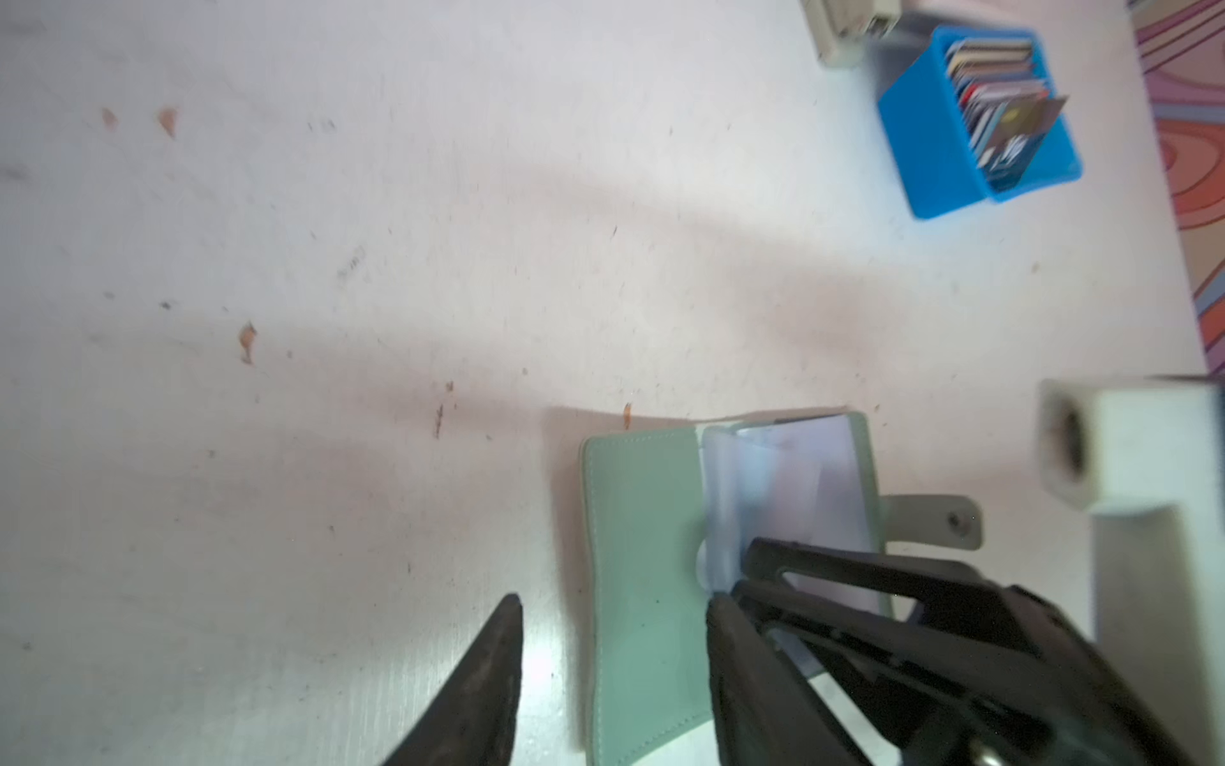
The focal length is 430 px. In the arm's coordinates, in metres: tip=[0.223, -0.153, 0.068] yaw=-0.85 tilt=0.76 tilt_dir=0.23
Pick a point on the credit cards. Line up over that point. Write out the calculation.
Credit cards: at (994, 112)
Where the gripper would land: (540, 567)
Error right in the picture ≈ 0.227 m
Error up in the picture ≈ 0.204 m
Picture right, in the arm's axes = (cos(yaw), sin(yaw)) = (cos(-0.85), sin(-0.85)) = (0.660, -0.751)
Picture up, in the arm's axes = (-sin(yaw), cos(yaw)) = (0.751, 0.660)
Move = error right * picture right + error up * picture up = 0.227 * (0.660, -0.751) + 0.204 * (0.751, 0.660) = (0.303, -0.036) m
Target = tip + move = (0.223, -0.153) + (0.303, -0.036) = (0.526, -0.189) m
Distance to move = sqrt(0.303^2 + (-0.036)^2) = 0.305 m
Lined up before the move (within 0.02 m)? 0.305 >= 0.02, so no
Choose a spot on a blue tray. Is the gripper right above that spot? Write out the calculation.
Blue tray: at (920, 145)
Where the gripper would land: (540, 567)
Error right in the picture ≈ 0.209 m
Error up in the picture ≈ 0.198 m
Picture right, in the arm's axes = (cos(yaw), sin(yaw)) = (cos(-0.85), sin(-0.85)) = (0.660, -0.751)
Picture up, in the arm's axes = (-sin(yaw), cos(yaw)) = (0.751, 0.660)
Move = error right * picture right + error up * picture up = 0.209 * (0.660, -0.751) + 0.198 * (0.751, 0.660) = (0.287, -0.026) m
Target = tip + move = (0.223, -0.153) + (0.287, -0.026) = (0.510, -0.179) m
Distance to move = sqrt(0.287^2 + (-0.026)^2) = 0.288 m
Lined up (within 0.02 m)? 0.288 >= 0.02, so no
